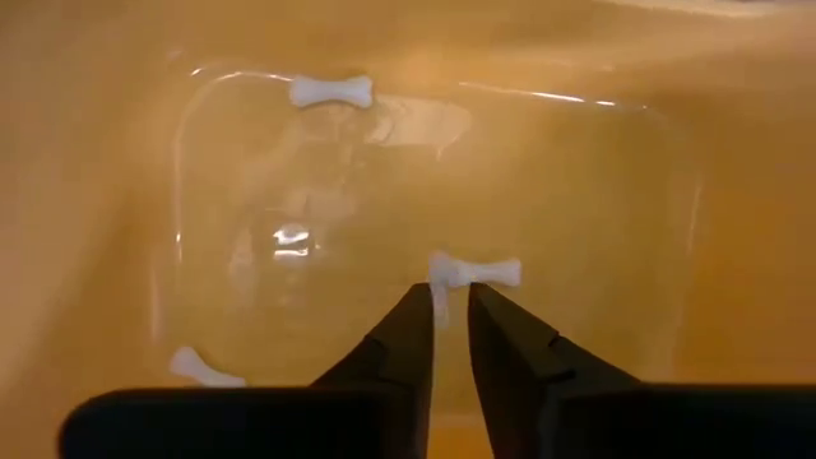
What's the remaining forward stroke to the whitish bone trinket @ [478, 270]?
approximately 0.031 m

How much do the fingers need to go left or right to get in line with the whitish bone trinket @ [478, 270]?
0.011 m to the right

